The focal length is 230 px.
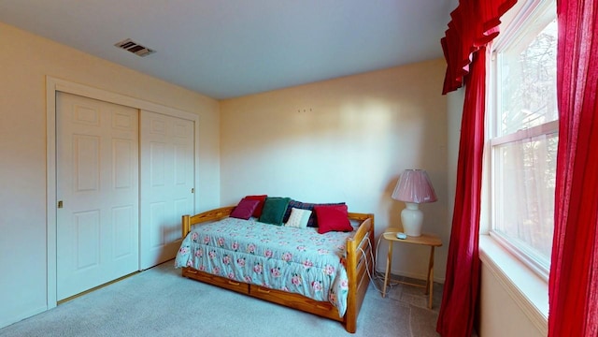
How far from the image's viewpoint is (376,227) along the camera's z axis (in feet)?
9.25

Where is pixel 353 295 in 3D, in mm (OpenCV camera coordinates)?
(442, 1024, 1846)

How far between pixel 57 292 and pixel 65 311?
0.80 feet

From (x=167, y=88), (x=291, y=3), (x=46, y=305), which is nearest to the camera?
(x=291, y=3)

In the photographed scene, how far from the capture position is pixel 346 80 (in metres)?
2.99

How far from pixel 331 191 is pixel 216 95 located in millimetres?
2412

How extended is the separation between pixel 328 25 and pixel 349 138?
1.39m

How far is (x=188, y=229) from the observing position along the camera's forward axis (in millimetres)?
2711

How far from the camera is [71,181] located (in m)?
2.32

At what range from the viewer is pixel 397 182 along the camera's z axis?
2.59 m

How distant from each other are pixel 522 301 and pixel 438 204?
174cm

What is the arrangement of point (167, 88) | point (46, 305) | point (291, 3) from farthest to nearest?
1. point (167, 88)
2. point (46, 305)
3. point (291, 3)

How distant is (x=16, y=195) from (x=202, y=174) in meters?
1.94

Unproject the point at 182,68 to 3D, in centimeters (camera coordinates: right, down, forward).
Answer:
(-138, -118, 271)

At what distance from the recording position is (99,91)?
2.46 m

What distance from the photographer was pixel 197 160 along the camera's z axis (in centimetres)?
360

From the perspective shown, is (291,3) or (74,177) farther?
(74,177)

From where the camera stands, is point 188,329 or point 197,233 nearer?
point 188,329

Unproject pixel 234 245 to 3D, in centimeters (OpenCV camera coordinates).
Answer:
(-66, 80, 236)

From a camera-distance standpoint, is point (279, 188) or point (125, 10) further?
point (279, 188)

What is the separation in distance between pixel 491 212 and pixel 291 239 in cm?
166

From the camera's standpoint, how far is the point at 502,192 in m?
1.47

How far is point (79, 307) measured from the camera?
2.14 meters
